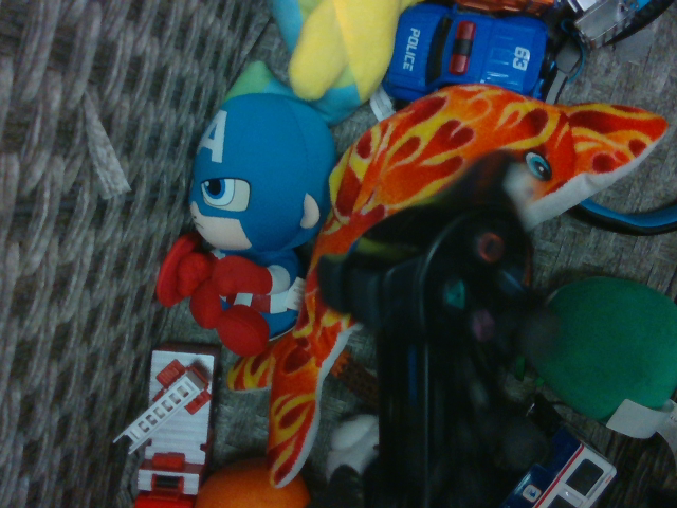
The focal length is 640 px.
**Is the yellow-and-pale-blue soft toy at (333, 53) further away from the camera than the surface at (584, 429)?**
no

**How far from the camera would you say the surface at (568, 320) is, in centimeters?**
39.9 cm

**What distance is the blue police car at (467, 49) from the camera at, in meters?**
0.384 m

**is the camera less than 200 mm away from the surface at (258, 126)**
no

